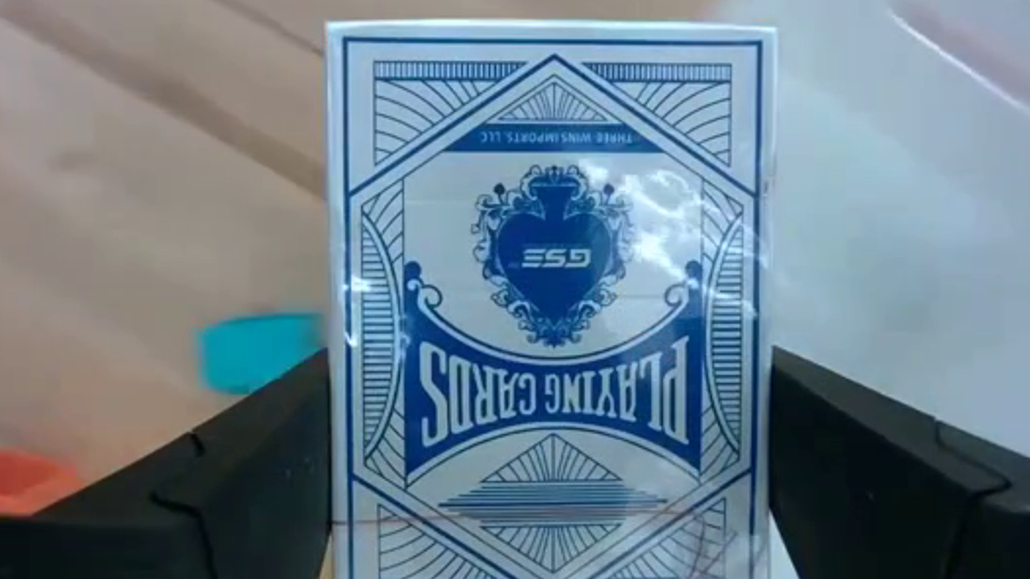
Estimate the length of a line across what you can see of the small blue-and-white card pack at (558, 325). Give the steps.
Actual size ≈ 6.3 cm
Opposite edges: (330, 325), (764, 325)
Size in the image = 764 - 330 = 434 px
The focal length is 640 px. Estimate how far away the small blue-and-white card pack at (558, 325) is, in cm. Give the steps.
Depth = focal length · actual size / size in the image = 640 · 6.3 / 434 = 9.3 cm
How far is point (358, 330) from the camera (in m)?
0.09
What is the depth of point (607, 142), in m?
0.09
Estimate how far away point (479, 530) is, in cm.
9.2
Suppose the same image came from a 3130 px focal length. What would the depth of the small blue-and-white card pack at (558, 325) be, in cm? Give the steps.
Depth = focal length · actual size / size in the image = 3130 · 6.3 / 434 = 45.4 cm
